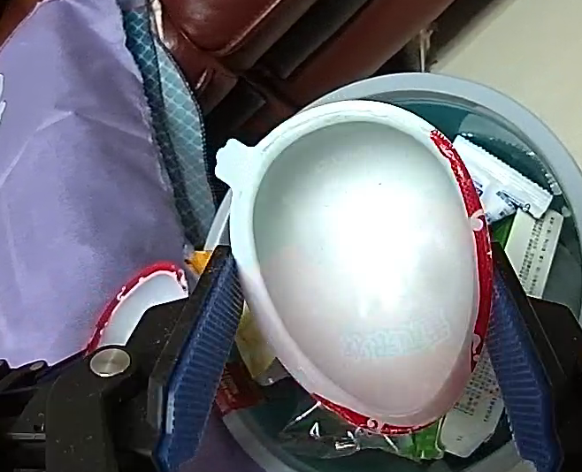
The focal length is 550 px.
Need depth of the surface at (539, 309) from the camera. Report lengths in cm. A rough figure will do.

9

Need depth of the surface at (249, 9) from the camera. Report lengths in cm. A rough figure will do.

52

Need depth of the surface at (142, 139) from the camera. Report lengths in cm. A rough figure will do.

43

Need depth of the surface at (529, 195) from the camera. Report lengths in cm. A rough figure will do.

29

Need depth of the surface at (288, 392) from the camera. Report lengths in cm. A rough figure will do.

32

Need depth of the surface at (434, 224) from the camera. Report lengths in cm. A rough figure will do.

11

